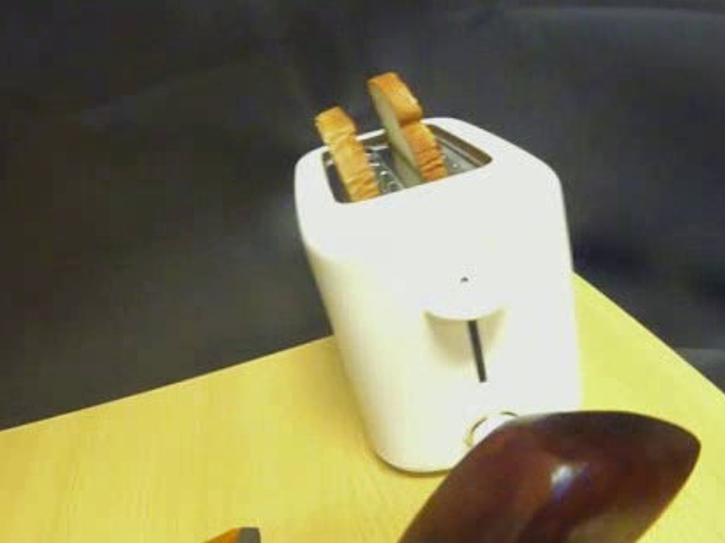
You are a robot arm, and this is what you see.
[request] The point at 650,263 — depth in centimeters? Round it.
[reply] The point at 650,263 appears at a camera distance of 46 cm.
[request] What's the depth of the point at 561,67 in this frame in centimeters? Round it.
[reply] The z-distance from the camera to the point at 561,67 is 39 cm.
[request] How distant is the point at 641,256 from the point at 171,182 in centimeters? Round it.
[reply] Taking depth into account, the point at 171,182 and the point at 641,256 are 39 cm apart.
[request] am i right that the point at 390,520 is further from camera than the point at 641,256
Answer yes or no.
[reply] No.
[request] What distance separates the point at 549,60 from the camera in centimeters? Round it.
[reply] The estimated depth of the point at 549,60 from the camera is 38 cm.
[request] If I'm looking through this camera, how far away is the point at 34,519 in centimeters? Round it.
[reply] In this image, the depth of the point at 34,519 is roughly 31 cm.
[request] Give me the depth of the point at 171,182. (in centimeters) Round it.
[reply] Looking through the camera, the point at 171,182 is about 36 cm away.
[request] Give an estimate of the distance between the point at 390,520 and the point at 549,60. (in centimeters) Round it.
[reply] The vector from the point at 390,520 to the point at 549,60 has a length of 37 cm.
